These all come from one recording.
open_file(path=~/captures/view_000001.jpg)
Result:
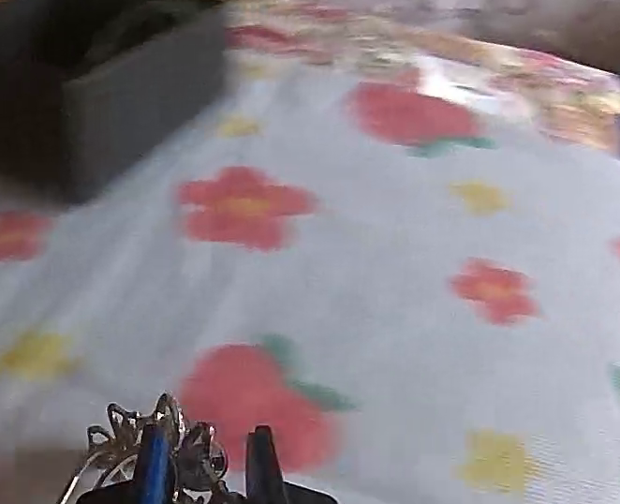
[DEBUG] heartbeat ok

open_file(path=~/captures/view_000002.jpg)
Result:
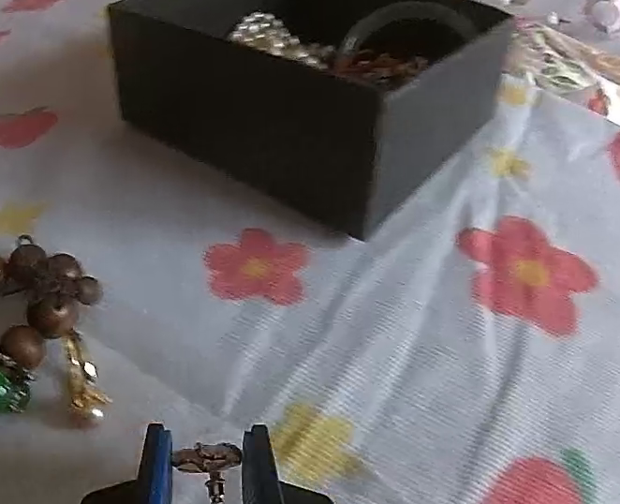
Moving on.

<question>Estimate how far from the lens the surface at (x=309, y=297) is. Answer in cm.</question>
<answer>18.2 centimeters, roughly.</answer>
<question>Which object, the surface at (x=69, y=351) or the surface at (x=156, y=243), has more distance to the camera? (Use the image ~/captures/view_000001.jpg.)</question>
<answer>I'd go with the surface at (x=156, y=243).</answer>
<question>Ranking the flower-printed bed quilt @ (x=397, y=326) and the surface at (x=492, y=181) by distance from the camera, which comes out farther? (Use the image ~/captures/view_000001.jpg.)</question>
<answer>I'd go with the surface at (x=492, y=181).</answer>
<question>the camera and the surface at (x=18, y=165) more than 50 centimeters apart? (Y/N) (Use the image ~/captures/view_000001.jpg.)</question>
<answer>N</answer>
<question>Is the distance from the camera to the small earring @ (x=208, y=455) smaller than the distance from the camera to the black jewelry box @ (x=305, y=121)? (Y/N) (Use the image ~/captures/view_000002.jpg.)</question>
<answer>Y</answer>
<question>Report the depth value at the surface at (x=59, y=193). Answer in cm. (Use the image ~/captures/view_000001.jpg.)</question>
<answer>It's 23.0 centimeters away.</answer>
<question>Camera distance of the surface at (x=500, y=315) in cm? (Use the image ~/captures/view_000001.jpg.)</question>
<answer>Looks like 21.5 centimeters.</answer>
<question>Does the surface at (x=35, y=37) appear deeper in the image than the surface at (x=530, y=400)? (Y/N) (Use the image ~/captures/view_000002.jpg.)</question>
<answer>Y</answer>
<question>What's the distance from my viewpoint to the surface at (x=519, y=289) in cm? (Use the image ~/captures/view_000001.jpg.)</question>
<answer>Maybe 22.9 centimeters.</answer>
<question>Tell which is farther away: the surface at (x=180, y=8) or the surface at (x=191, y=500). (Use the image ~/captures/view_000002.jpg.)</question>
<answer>I'd go with the surface at (x=180, y=8).</answer>
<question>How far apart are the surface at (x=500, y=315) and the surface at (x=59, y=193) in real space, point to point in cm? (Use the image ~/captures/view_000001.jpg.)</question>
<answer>Close to 18.8 centimeters.</answer>
